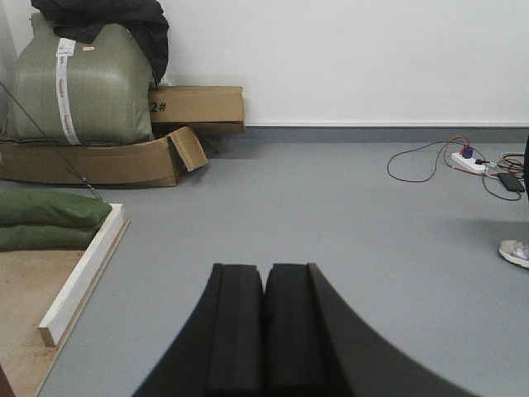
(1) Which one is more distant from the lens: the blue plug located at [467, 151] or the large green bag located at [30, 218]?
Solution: Farther: the blue plug
